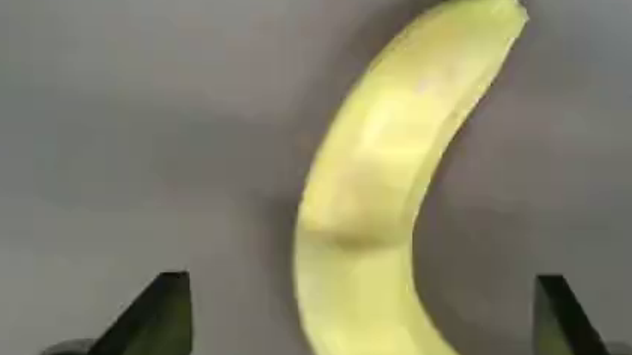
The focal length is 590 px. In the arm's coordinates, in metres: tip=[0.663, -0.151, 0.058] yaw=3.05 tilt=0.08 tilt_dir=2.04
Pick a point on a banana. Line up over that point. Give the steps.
Banana: at (363, 236)
Where the gripper would land: (368, 226)
Offset right in the picture ≈ -0.002 m
Offset up in the picture ≈ -0.003 m
Picture right, in the arm's axes = (cos(yaw), sin(yaw)) = (cos(3.05), sin(3.05)) = (-0.996, 0.091)
Picture up, in the arm's axes = (-sin(yaw), cos(yaw)) = (-0.091, -0.996)
Move = offset right * picture right + offset up * picture up = -0.002 * (-0.996, 0.091) + (-0.003) * (-0.091, -0.996) = (0.002, 0.003) m
Goal = tip + move = (0.663, -0.151) + (0.002, 0.003) = (0.665, -0.148) m
Length of the move = sqrt(0.002^2 + 0.003^2) = 0.004 m
Lined up before the move (within 0.02 m)? 0.004 < 0.02, so yes
